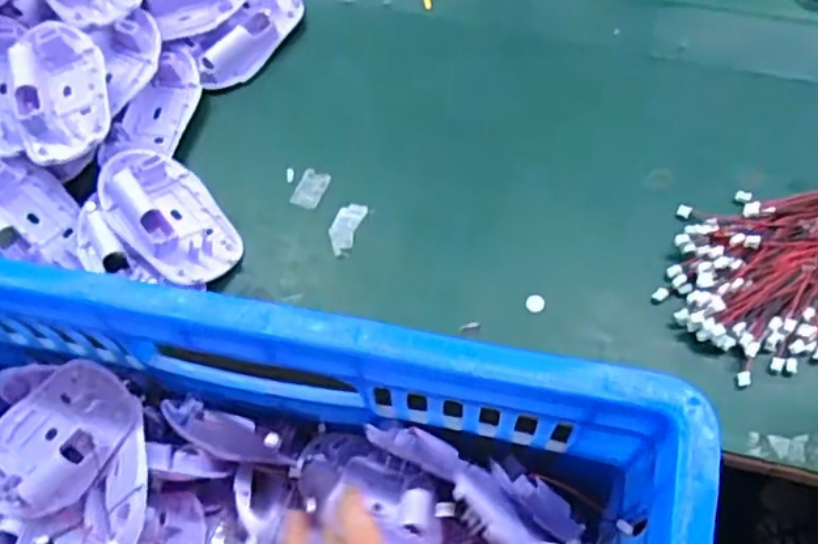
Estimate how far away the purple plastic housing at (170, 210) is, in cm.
44.3
